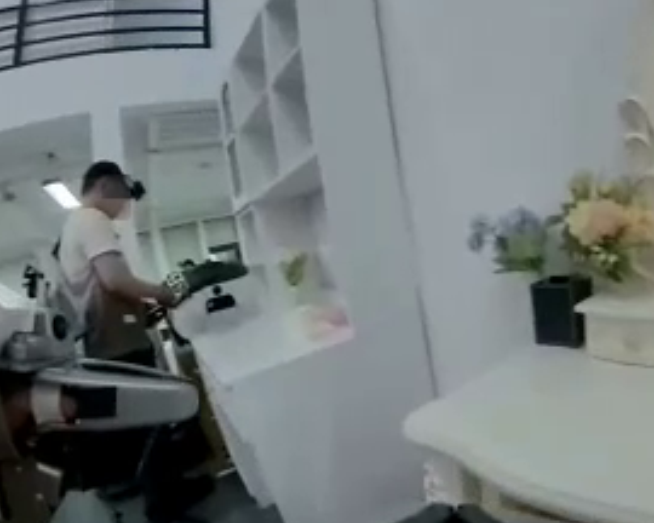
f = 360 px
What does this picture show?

A bright white room where a person in a cap stands by a white shelving unit, with flowers on a pale table in the foreground.

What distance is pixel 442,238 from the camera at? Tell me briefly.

Estimated at 39 inches.

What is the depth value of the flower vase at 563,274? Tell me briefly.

The depth is 24 inches.

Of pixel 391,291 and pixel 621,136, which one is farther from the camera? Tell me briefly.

Pixel 391,291 is farther.

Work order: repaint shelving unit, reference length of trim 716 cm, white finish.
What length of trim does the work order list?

The work order lists 716 cm of trim.

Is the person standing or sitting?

The person is standing.

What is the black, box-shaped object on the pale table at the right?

A flower pot

